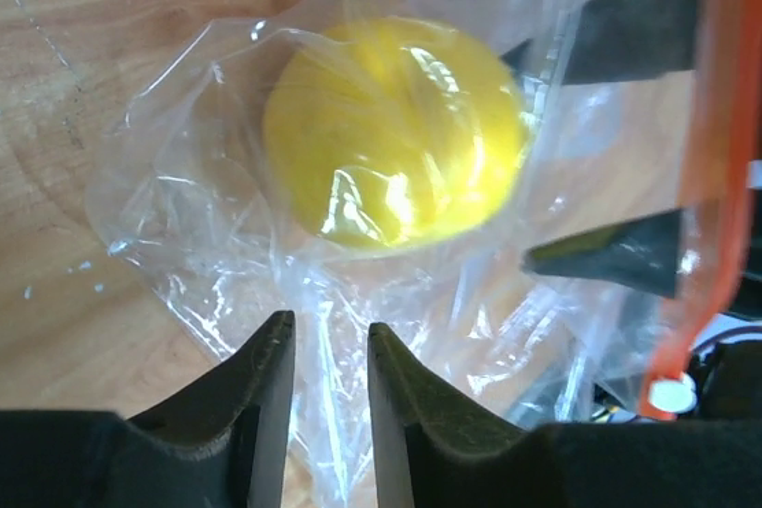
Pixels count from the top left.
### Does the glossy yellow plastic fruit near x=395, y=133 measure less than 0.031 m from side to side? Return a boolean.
False

